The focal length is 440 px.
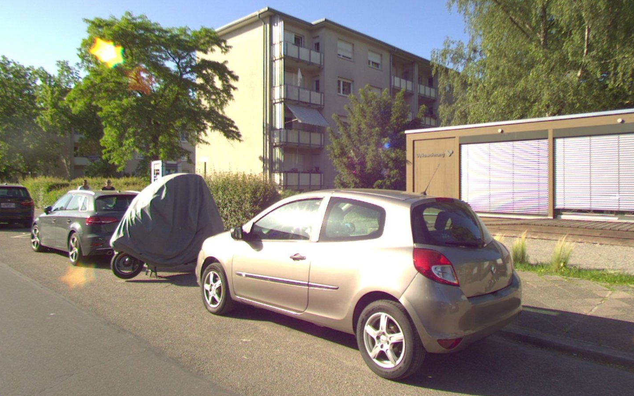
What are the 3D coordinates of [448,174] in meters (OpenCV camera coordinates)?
(4.18, -0.72, 13.76)

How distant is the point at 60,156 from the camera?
58242mm

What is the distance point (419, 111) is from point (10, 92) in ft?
189

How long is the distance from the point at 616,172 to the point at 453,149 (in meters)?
4.44

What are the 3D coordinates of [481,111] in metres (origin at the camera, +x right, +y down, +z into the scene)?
(6.71, -3.39, 17.50)

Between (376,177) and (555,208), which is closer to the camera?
(555,208)

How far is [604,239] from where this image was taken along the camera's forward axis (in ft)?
29.5

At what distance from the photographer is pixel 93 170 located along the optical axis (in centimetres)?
4881

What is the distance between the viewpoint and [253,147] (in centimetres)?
2910

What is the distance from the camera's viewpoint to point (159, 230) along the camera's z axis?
7.24m

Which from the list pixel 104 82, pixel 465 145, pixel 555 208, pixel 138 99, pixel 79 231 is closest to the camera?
pixel 79 231

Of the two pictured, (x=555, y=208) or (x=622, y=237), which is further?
(x=555, y=208)

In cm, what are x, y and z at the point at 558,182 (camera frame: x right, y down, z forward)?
(647, -41, 1150)

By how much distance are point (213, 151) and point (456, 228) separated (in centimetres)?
3038

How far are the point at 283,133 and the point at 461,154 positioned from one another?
609 inches

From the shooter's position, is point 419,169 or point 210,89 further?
point 210,89

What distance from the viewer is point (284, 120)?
90.6 ft

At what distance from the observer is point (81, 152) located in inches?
1948

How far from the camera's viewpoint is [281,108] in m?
27.3

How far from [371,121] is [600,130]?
773 cm

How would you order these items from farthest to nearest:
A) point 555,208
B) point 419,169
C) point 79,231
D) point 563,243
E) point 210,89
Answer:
point 210,89 → point 419,169 → point 555,208 → point 79,231 → point 563,243

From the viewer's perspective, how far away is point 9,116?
2114 inches

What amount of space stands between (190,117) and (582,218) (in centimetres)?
1855
